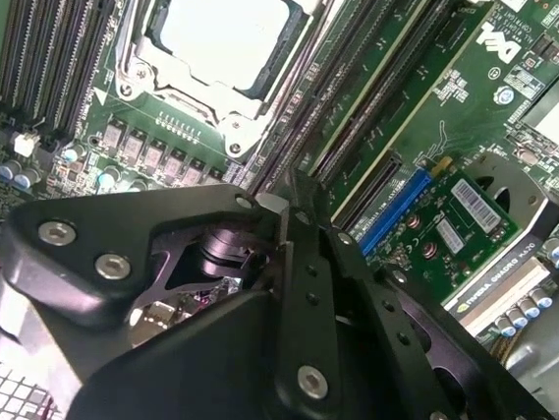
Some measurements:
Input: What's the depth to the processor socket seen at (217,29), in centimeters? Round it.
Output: 16
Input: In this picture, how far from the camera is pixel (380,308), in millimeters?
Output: 94
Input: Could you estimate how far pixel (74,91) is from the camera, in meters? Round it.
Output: 0.18
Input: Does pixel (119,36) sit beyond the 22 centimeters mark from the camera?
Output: Nope
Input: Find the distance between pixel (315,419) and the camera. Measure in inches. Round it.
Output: 2
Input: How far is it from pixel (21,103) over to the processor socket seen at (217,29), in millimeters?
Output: 100
